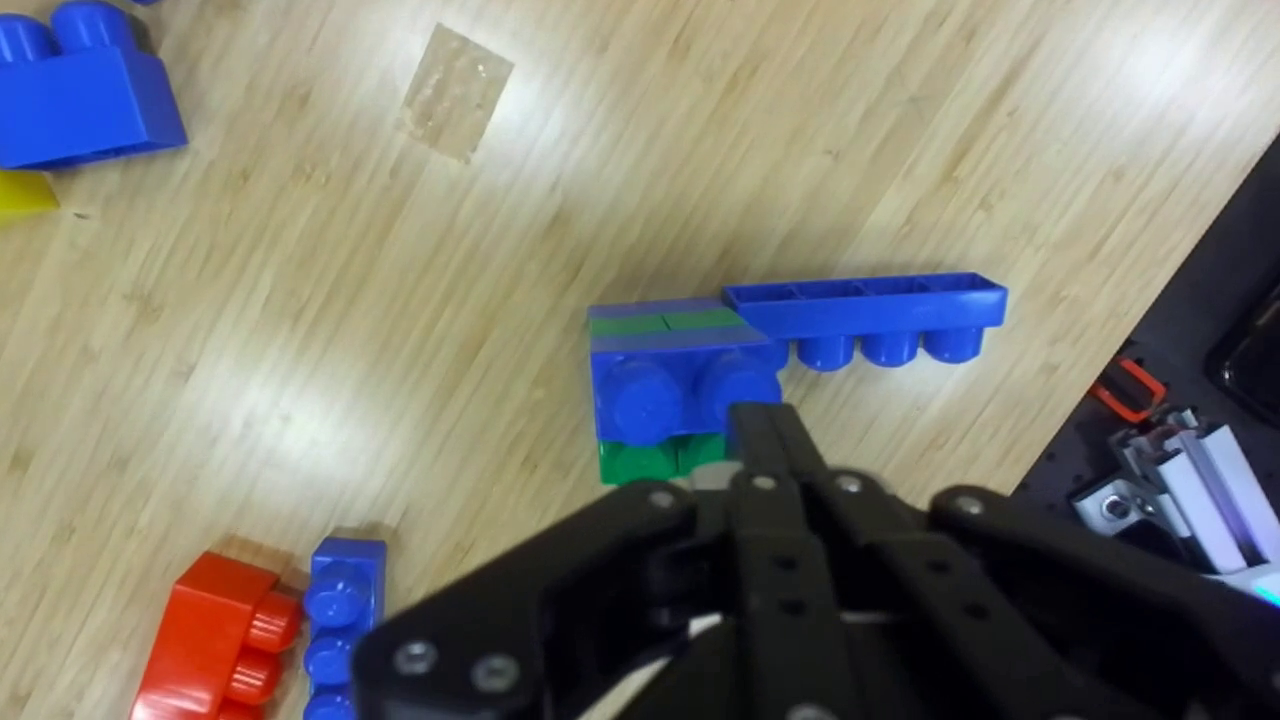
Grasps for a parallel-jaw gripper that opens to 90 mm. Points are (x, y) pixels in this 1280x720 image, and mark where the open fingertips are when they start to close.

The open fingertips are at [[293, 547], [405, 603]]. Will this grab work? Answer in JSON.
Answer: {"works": true}

